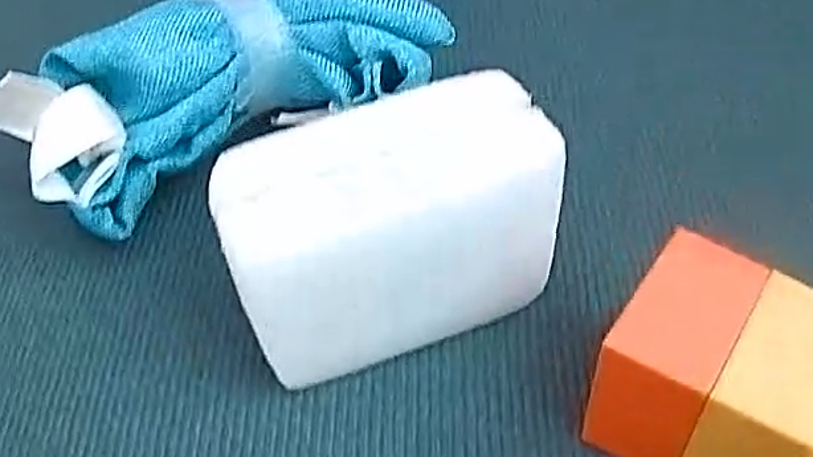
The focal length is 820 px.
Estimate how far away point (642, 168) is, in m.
0.201
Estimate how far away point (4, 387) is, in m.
0.156
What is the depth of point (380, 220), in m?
0.132
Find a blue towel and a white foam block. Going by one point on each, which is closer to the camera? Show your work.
Blue towel: at (305, 33), depth ~ 17.9 cm
White foam block: at (393, 225), depth ~ 13.4 cm
Comparison: 13.4 < 17.9
Answer: white foam block
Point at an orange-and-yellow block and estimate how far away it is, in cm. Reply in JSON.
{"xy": [724, 387], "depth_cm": 12.3}
